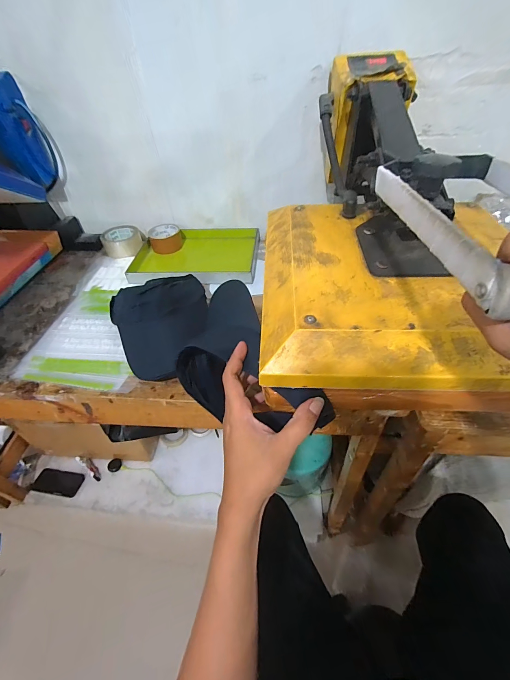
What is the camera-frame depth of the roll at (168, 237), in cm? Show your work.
Edge pixels: (148, 239), (183, 239)
True size across the line of sight ≈ 9.8 cm
Size in pixels = 183 − 148 = 35 px
Focal length ≈ 310 px
Distance from the camera = focal length × true size ÷ size in pixels = 310 × 9.8 ÷ 35 = 86.8 cm
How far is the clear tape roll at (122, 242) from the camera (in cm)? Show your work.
Edge pixels: (100, 237), (145, 237)
True size across the line of sight ≈ 12.4 cm
Size in pixels = 145 − 100 = 45 px
Distance from the camera = focal length × true size ÷ size in pixels = 310 × 12.4 ÷ 45 = 85.4 cm
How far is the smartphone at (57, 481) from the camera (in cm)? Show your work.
Edge pixels: (35, 479), (81, 486)
True size across the line of sight ≈ 16.7 cm
Size in pixels = √((81 − 35)² + (486 − 479)²) = 47 px
Distance from the camera = focal length × true size ÷ size in pixels = 310 × 16.7 ÷ 47 = 110.1 cm
